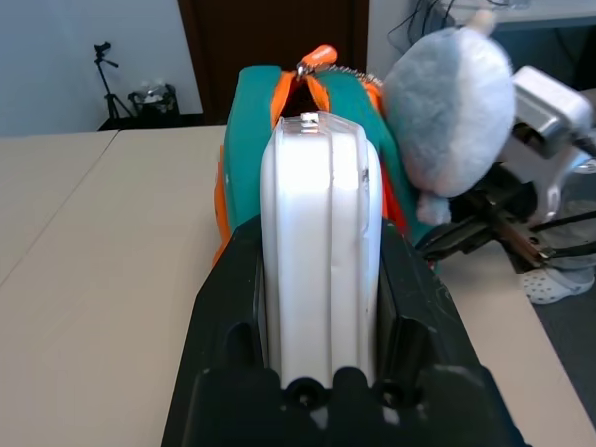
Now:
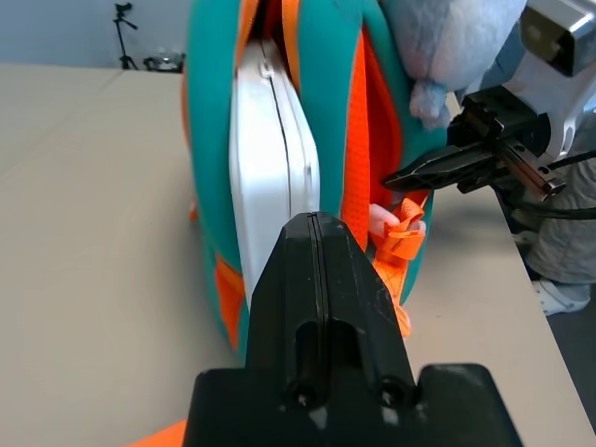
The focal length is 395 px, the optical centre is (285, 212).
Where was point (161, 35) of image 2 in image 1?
[142, 69]
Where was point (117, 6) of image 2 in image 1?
[96, 47]
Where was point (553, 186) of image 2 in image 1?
[552, 257]
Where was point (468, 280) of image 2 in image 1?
[483, 319]
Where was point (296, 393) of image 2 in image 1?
on the gripper
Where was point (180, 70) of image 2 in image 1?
[166, 101]
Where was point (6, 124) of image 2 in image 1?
[23, 208]
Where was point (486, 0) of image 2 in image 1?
[478, 138]
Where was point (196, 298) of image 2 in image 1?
hidden
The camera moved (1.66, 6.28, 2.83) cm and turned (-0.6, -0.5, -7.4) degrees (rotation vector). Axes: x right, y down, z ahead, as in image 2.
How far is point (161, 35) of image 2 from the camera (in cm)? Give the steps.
Same point in image 1: (142, 69)
Lens distortion: small
With the camera's turn undone = (142, 69) rotated by (0.6, 0.5, 7.4) degrees = (165, 48)
Disparity in y = 48 - 35 = 13 px
Pixels from centre = 48 - 212 = -164 px
Depth = (focal length * move down - pixels from centre * move ahead) / disparity = (395 * 6.28 - (-164) * 2.83) / 13 = (2480.6 - (-464.12)) / 13 = 2944.72 / 13 = 226.5 cm
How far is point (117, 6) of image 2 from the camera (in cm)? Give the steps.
Same point in image 1: (96, 47)
Lens distortion: small
With the camera's turn undone = (96, 47) rotated by (0.6, 0.5, 7.4) degrees = (122, 20)
Disparity in y = 20 - 6 = 14 px
Pixels from centre = 20 - 212 = -192 px
Depth = (focal length * move down - pixels from centre * move ahead) / disparity = (395 * 6.28 - (-192) * 2.83) / 14 = (2480.6 - (-543.36)) / 14 = 3023.96 / 14 = 216.0 cm
